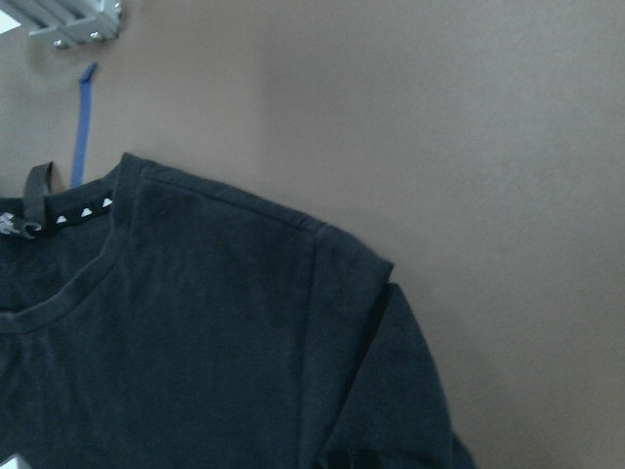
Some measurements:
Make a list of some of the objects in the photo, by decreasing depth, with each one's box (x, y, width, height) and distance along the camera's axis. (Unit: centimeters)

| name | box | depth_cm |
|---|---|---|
| blue strip | [70, 63, 28, 125] | 32.2 |
| dark t-shirt | [0, 154, 473, 315] | 27.2 |

